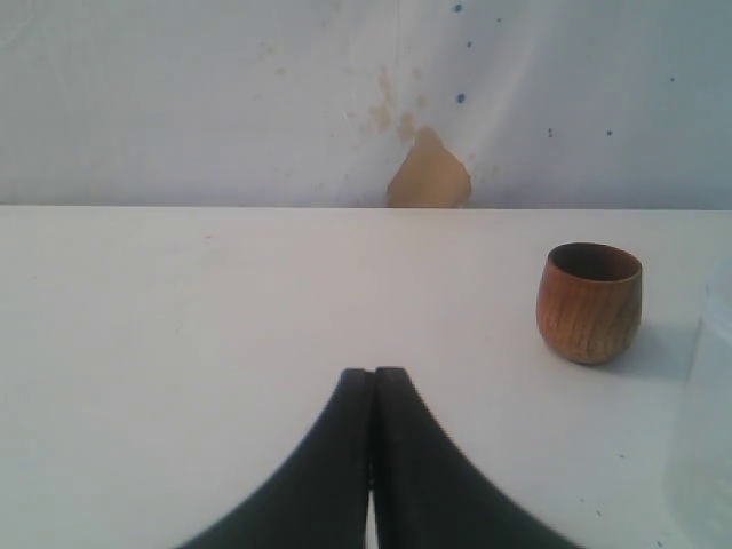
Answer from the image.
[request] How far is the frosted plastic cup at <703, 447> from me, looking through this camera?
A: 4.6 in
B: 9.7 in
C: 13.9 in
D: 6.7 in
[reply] B
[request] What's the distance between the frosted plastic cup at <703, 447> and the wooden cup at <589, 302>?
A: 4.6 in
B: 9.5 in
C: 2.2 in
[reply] A
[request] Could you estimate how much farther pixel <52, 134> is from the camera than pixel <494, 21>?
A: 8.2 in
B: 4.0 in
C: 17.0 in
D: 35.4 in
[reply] B
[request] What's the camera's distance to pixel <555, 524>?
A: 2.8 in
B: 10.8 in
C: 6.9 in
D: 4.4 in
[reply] B
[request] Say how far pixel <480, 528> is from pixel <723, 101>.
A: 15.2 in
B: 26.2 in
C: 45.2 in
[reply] B
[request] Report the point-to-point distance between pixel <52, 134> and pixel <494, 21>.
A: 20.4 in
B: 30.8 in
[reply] A
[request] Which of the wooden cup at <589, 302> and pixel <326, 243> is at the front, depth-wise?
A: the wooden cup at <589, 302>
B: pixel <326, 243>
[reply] A
